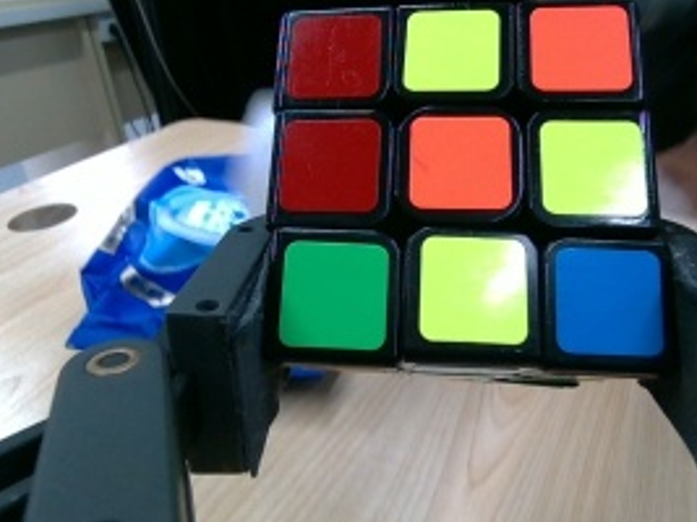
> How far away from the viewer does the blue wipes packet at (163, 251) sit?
Around 29.7 centimeters
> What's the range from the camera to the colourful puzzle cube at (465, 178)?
Around 8.6 centimeters
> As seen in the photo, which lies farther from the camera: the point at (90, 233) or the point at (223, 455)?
The point at (90, 233)
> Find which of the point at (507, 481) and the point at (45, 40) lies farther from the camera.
The point at (45, 40)
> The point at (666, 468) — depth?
Around 20.4 centimeters
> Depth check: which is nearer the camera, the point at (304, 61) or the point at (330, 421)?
The point at (304, 61)
